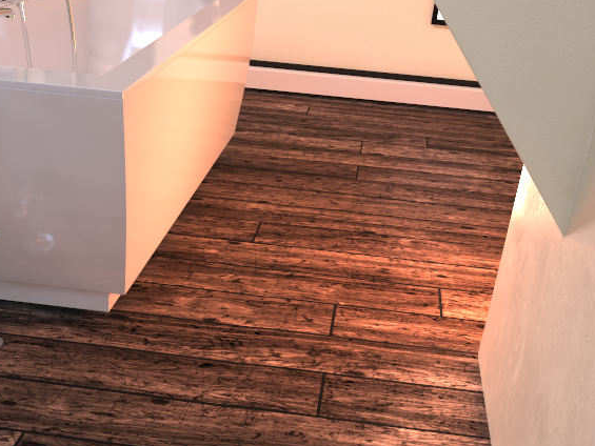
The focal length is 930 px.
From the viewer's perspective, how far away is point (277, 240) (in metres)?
3.12

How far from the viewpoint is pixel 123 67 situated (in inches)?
88.4

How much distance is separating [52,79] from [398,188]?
1.96 meters

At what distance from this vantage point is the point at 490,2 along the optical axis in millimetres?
1536

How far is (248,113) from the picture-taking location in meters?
4.80

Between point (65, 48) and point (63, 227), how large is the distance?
65.5 inches

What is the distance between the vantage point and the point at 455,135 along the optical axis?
15.4 ft

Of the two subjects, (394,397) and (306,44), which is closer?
(394,397)

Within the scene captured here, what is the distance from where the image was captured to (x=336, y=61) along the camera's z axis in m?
5.41

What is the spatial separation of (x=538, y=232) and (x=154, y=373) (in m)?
0.94

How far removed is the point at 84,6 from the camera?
392 cm

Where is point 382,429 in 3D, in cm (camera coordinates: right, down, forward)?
(19, 46, 206)

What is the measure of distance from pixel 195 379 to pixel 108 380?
0.67ft

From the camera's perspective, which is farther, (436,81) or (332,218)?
(436,81)

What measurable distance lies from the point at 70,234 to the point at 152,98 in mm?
383

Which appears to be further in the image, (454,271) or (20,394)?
(454,271)

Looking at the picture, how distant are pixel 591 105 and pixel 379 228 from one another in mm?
1756

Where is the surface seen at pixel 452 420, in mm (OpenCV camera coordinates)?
(356, 452, 2120)

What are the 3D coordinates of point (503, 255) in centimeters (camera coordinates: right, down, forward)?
(50, 8, 228)

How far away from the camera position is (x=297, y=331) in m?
2.48

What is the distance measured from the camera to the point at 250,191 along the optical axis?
3.58 metres

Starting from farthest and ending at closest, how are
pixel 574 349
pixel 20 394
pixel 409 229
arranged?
pixel 409 229, pixel 20 394, pixel 574 349

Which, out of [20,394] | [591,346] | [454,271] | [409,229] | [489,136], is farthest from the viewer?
[489,136]
